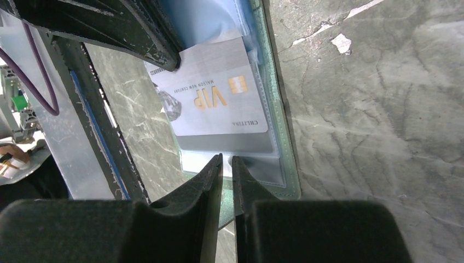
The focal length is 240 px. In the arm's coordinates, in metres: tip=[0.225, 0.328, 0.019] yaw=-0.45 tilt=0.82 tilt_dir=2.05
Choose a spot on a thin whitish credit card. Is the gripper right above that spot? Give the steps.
Thin whitish credit card: pixel (208, 93)
Going straight down, the gripper lands at: (236, 154)
Offset right in the image ~ -0.014 m
Offset up in the image ~ 0.040 m
Image right, in the arm's axes = (cos(yaw), sin(yaw)) = (cos(-0.45), sin(-0.45)) = (0.900, -0.435)
Image up, in the arm's axes = (-sin(yaw), cos(yaw)) = (0.435, 0.900)
Move = offset right * image right + offset up * image up = -0.014 * (0.900, -0.435) + 0.040 * (0.435, 0.900) = (0.005, 0.042) m
Goal = tip + move = (0.225, 0.328) + (0.005, 0.042) = (0.230, 0.370) m
Distance to move = sqrt(0.005**2 + 0.042**2) = 0.042 m
Lined up (within 0.02 m)? 0.042 >= 0.02, so no
